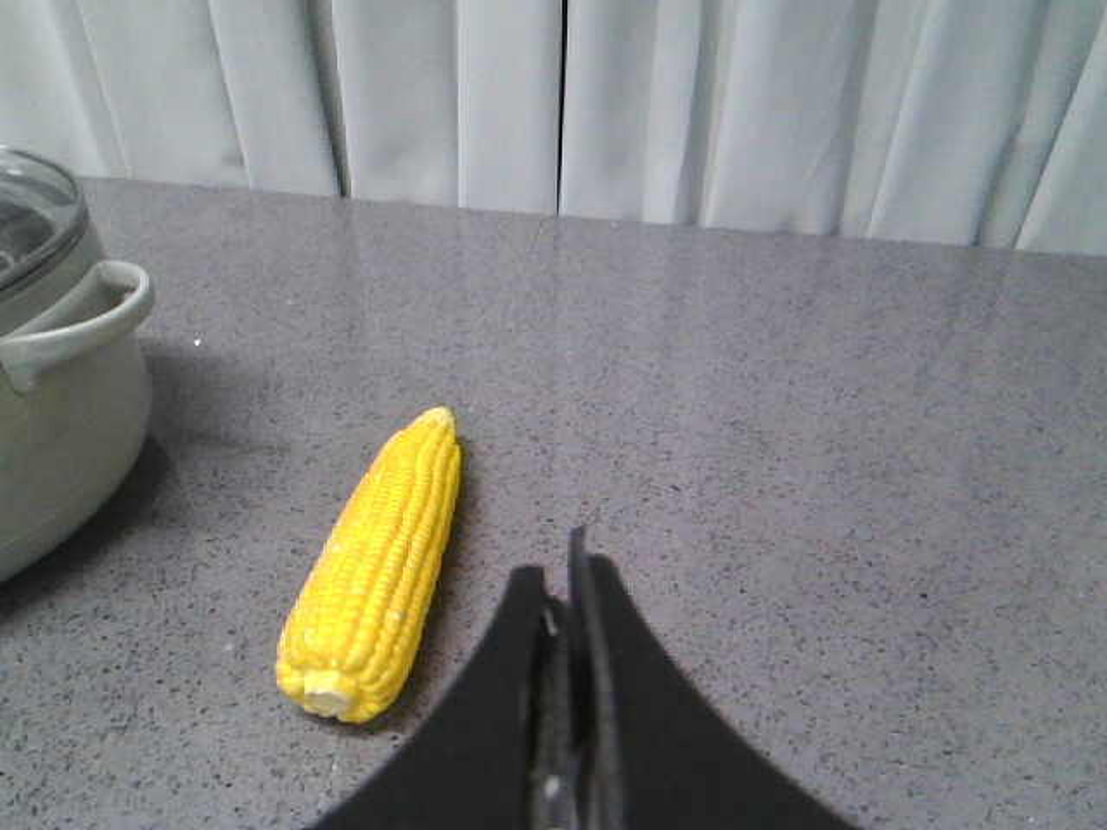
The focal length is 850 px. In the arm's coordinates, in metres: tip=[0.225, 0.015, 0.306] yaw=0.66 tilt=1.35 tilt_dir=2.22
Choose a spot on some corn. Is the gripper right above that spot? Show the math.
Corn: at (381, 562)
Going straight down, the gripper lands: below the picture
Error right in the picture ≈ -0.071 m
Error up in the picture ≈ 0.169 m
Picture right, in the arm's axes = (cos(yaw), sin(yaw)) = (cos(0.66), sin(0.66)) = (0.790, 0.613)
Picture up, in the arm's axes = (-sin(yaw), cos(yaw)) = (-0.613, 0.790)
Move = error right × picture right + error up × picture up = -0.071 × (0.790, 0.613) + 0.169 × (-0.613, 0.790) = (-0.160, 0.090) m
Goal = tip + move = (0.225, 0.015) + (-0.160, 0.090) = (0.065, 0.105) m
Length of the move = √((-0.160)² + 0.090²) = 0.184 m
Lined up (within 0.02 m)? 0.184 ≥ 0.02, so no
